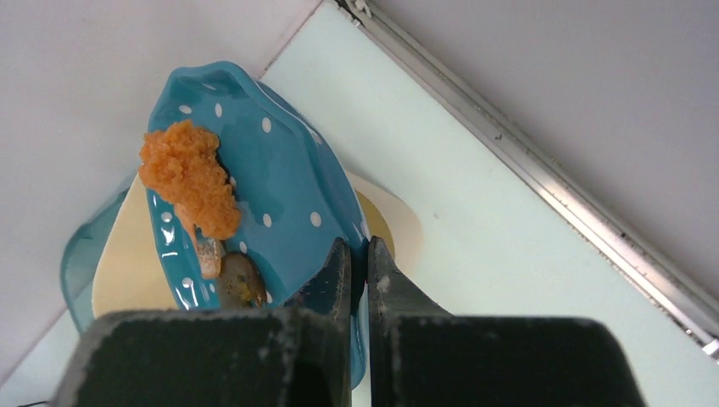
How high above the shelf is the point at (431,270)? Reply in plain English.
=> It's 0.0 in up.
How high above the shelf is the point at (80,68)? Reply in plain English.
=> Its height is 8.6 in.
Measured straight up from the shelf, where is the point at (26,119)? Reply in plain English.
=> Its height is 9.0 in.
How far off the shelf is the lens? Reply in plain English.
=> The camera is at 19.0 in.
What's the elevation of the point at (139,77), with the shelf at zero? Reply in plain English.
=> It's 6.2 in up.
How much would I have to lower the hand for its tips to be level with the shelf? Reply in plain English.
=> The tips are 13.3 in up.
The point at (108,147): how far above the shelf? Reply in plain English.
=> It's 5.2 in up.
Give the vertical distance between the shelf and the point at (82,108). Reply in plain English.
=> It's 7.5 in up.
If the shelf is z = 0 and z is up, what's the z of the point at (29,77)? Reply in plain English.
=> Its height is 9.8 in.
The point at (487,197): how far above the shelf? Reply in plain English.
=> It's 0.0 in up.
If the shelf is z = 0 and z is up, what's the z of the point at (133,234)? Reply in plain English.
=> It's 9.6 in up.
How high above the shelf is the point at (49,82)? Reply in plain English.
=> It's 9.1 in up.
